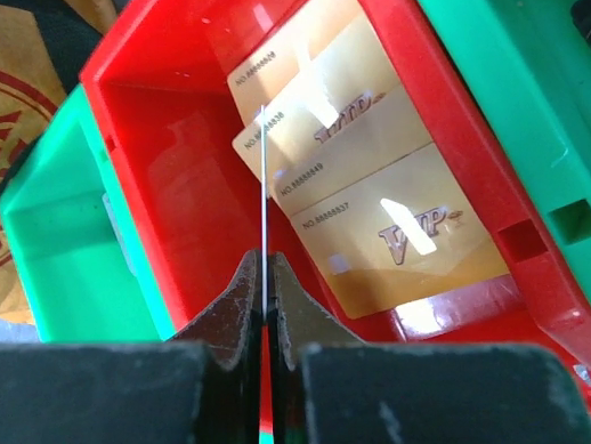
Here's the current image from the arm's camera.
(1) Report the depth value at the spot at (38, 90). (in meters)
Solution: about 0.208 metres
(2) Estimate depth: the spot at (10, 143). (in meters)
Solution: about 0.218 metres
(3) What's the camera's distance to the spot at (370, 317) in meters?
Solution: about 0.196 metres
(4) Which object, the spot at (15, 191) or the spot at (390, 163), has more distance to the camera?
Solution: the spot at (15, 191)
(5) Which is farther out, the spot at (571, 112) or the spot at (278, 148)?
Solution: the spot at (278, 148)
